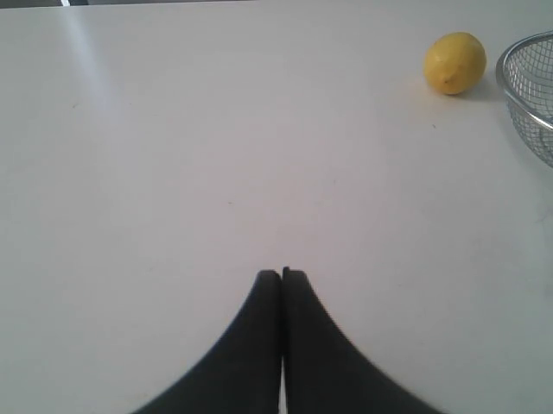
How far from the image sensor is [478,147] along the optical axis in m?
0.357

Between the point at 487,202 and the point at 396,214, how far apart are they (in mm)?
68

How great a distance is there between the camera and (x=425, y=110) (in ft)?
1.321

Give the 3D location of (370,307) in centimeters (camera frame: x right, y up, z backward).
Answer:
(5.5, -6.9, -24.6)

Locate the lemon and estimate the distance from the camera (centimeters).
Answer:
[455, 62], 37.0 centimeters

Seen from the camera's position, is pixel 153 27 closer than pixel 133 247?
No

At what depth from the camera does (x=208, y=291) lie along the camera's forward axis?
10.16 inches

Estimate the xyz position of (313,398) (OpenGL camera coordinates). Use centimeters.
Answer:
(0.6, -3.1, -6.3)

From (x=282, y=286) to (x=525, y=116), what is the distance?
0.274 metres

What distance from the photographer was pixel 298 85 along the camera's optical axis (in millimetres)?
448

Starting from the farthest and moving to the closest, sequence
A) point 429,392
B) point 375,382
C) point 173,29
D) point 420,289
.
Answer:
point 173,29
point 420,289
point 429,392
point 375,382

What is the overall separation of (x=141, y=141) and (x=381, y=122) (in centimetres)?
21.7

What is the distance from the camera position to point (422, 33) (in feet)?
1.744

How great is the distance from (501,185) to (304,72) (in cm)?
23.8

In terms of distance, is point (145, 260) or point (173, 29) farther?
point (173, 29)

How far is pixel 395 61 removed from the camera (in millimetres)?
478

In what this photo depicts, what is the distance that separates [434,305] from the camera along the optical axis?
0.246 metres

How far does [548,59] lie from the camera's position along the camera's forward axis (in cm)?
39.9
